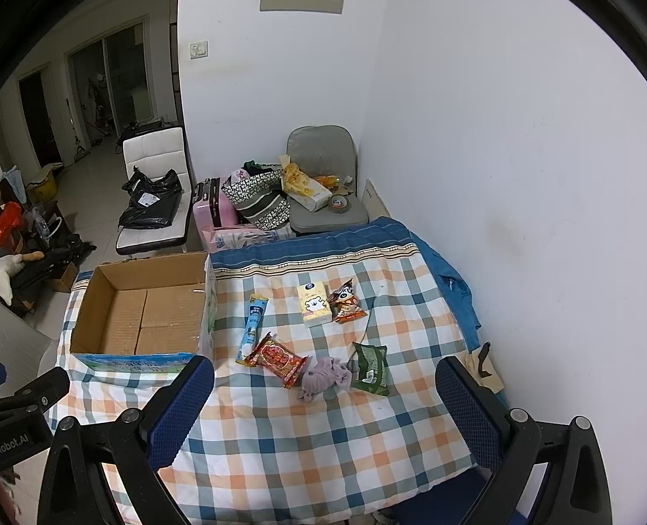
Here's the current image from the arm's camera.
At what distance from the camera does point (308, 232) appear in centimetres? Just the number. 131.3
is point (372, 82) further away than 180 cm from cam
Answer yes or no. No
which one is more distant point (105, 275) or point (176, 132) point (176, 132)
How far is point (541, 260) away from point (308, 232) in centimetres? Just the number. 104.7
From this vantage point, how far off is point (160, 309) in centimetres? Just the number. 56.5
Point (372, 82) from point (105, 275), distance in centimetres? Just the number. 141.3
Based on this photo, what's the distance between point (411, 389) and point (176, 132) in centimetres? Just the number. 152.3
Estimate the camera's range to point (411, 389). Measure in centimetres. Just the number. 51.7
